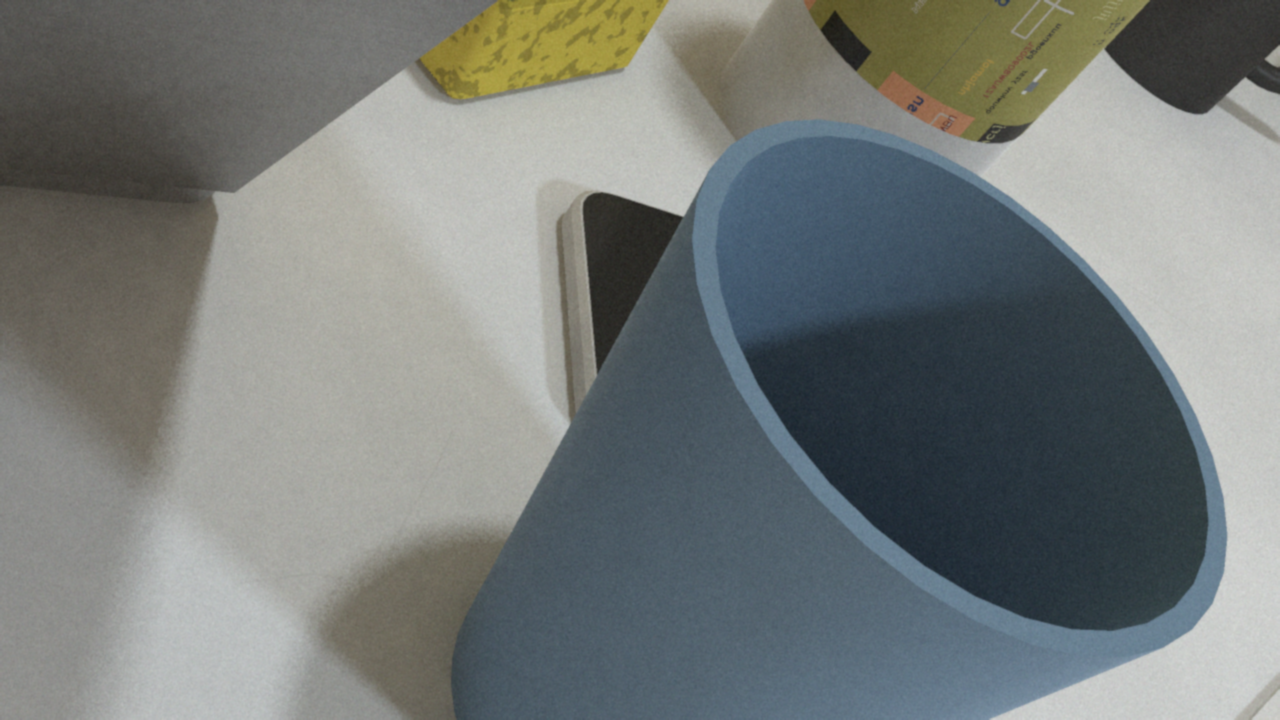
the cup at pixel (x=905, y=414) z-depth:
0.205 metres
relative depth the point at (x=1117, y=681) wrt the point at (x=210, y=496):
0.081 metres
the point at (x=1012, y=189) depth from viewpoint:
0.412 metres
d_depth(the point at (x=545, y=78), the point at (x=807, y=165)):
0.145 metres
